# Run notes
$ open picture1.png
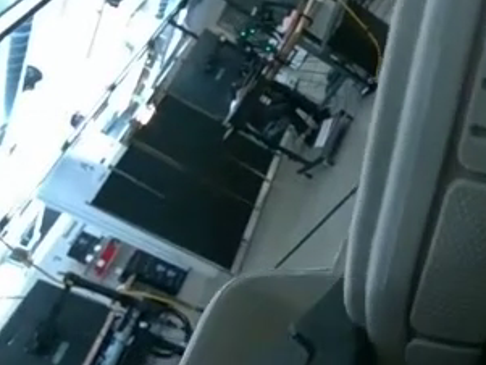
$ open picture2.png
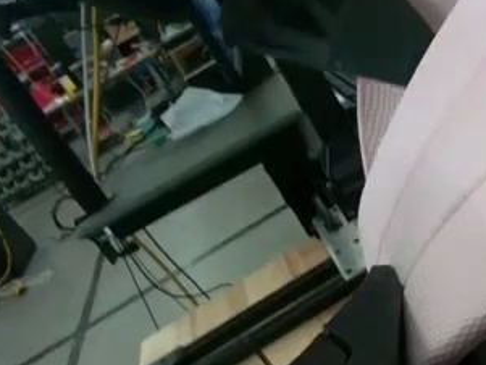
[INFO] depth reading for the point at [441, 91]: 0.103 m.
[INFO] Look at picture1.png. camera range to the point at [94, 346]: 2.925 m.
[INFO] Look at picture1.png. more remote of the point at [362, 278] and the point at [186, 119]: The point at [186, 119].
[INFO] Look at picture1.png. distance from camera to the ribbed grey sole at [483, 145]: 0.061 m.
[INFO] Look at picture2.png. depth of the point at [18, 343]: 3.414 m.
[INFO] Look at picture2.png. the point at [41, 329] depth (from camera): 3.401 m.
